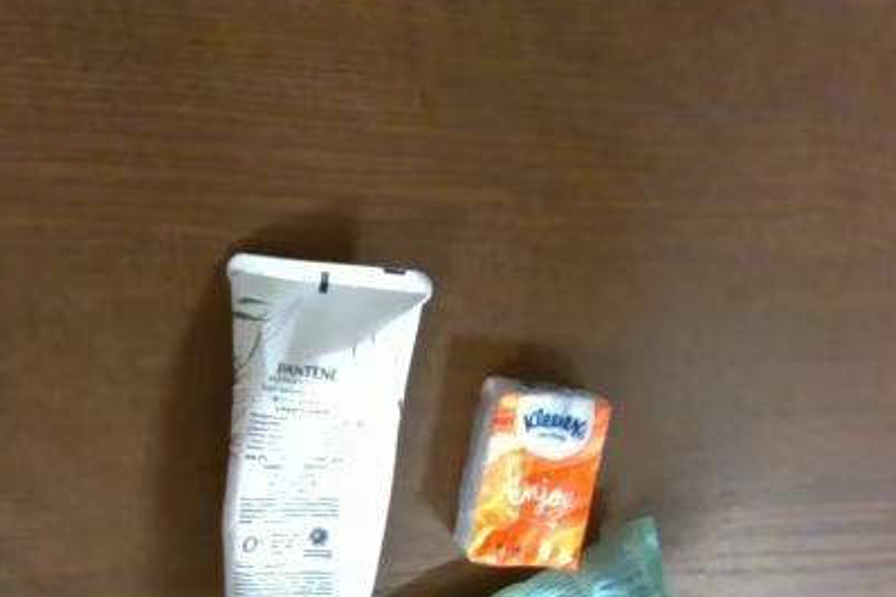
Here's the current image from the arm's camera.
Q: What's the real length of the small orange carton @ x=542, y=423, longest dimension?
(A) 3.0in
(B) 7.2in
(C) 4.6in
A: A
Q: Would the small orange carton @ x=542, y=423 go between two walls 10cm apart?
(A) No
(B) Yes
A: B
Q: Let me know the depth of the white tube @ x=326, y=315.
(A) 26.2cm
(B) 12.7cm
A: A
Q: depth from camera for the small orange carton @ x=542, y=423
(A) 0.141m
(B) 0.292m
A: B
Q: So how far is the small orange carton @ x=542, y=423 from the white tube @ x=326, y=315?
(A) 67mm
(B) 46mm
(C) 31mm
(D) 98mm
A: D
